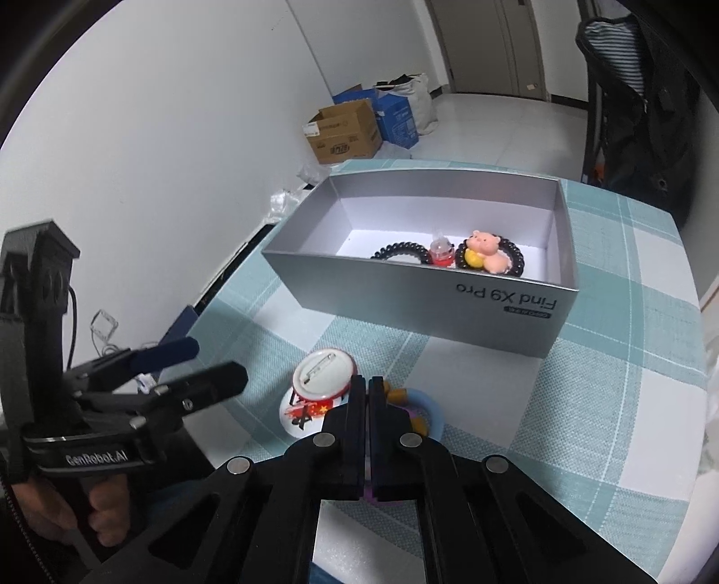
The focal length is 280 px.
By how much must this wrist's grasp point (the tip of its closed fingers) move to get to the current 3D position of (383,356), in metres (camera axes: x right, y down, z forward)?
(0.009, -0.009, 0.045)

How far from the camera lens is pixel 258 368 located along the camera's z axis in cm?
19.7

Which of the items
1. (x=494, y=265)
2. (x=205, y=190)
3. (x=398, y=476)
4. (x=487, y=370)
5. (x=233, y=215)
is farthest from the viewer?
(x=233, y=215)

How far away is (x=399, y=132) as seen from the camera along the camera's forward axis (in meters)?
1.13

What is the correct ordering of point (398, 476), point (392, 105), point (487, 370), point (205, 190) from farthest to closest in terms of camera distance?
point (392, 105) > point (205, 190) > point (487, 370) > point (398, 476)

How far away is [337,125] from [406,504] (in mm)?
1160

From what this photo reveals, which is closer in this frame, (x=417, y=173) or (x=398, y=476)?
(x=398, y=476)

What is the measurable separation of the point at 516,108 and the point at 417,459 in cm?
220.0

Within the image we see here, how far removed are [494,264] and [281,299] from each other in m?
0.17

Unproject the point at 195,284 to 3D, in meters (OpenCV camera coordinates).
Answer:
(-0.653, -0.106, 0.903)

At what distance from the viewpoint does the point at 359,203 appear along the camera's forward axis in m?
0.23

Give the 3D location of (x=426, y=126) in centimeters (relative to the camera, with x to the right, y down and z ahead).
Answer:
(34.4, -107.7, 132.1)

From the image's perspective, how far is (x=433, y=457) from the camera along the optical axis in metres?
0.07

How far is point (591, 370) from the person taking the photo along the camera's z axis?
122 millimetres

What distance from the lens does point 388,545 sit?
4.14 inches

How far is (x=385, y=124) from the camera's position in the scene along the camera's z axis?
3.451ft

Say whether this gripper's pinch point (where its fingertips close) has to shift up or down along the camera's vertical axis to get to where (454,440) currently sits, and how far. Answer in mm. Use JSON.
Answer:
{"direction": "down", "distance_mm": 32}

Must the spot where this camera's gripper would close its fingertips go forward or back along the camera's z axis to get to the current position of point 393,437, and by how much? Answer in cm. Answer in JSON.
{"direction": "back", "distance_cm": 4.7}

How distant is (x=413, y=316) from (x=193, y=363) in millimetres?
207

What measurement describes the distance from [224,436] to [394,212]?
224mm

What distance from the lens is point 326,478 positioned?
67mm

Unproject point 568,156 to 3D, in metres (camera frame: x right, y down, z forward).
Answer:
(0.958, -0.743, 0.900)

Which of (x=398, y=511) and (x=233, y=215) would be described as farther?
(x=233, y=215)

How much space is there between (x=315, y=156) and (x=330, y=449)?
1.32m

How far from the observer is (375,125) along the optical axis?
38.87 inches

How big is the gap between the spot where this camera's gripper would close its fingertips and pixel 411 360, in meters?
0.05
